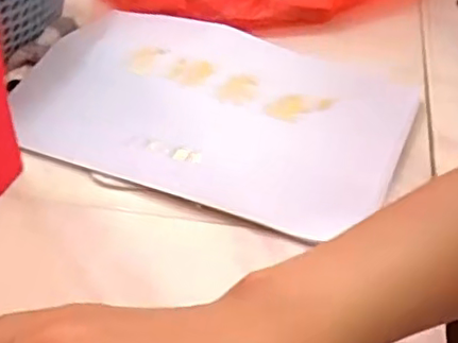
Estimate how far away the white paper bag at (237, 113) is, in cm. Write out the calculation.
Edges: (36, 64), (393, 180)
Physical span ≈ 34.1 cm
Span in the image = sqrt((393 - 36)^2 + (180 - 64)^2) = 375 px
Focal length ≈ 650 px
Distance = focal length * physical span / span in the image = 650 * 34.1 / 375 = 59.1 cm
